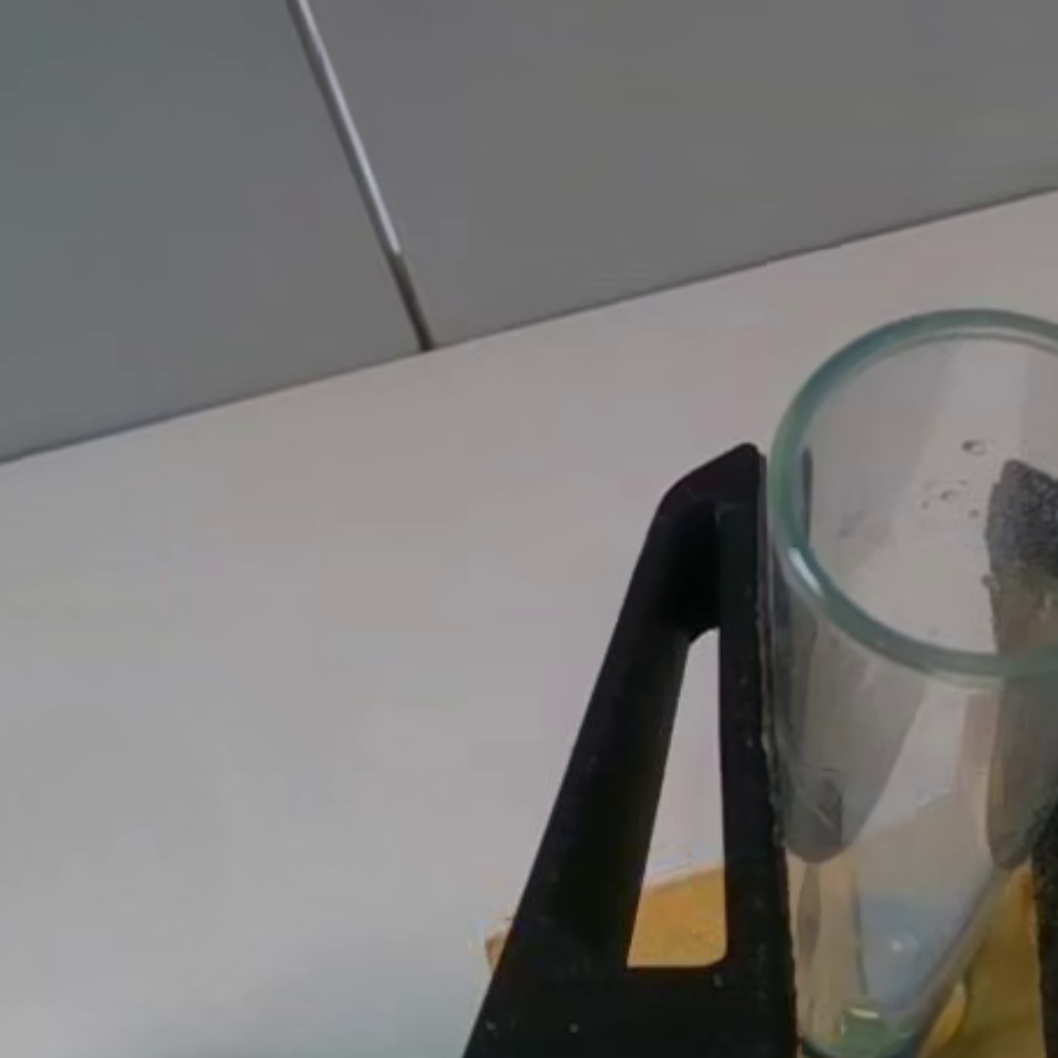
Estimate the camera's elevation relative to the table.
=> The camera is at 10 inches.
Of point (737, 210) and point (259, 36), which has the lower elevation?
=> Point (737, 210) is lower.
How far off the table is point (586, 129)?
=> It's 2 inches up.
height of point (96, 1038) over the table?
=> It's 0 inches up.
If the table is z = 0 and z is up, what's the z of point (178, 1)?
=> It's 4 inches up.
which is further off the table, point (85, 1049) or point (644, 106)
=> Point (644, 106) is higher.
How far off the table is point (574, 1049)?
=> It's 7 inches up.
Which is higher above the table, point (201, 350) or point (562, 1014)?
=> Point (562, 1014) is higher.
